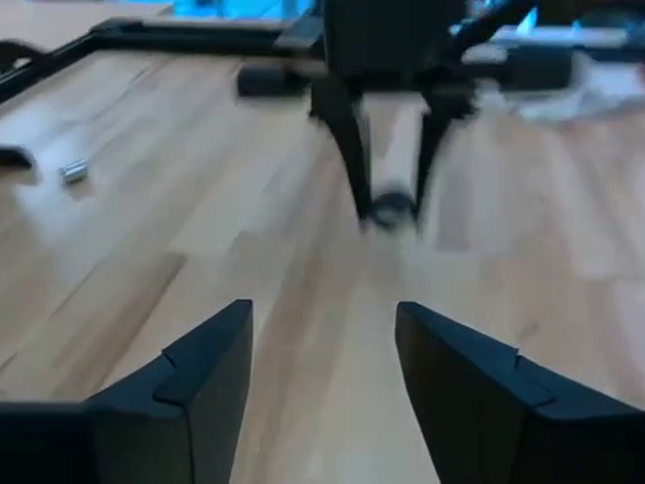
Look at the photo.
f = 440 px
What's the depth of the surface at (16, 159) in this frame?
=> about 37.5 centimeters
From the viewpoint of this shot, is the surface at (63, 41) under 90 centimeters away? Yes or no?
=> yes
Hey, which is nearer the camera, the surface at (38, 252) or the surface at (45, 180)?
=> the surface at (38, 252)
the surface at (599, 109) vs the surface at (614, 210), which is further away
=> the surface at (599, 109)
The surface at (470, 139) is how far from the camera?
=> about 41.9 centimeters
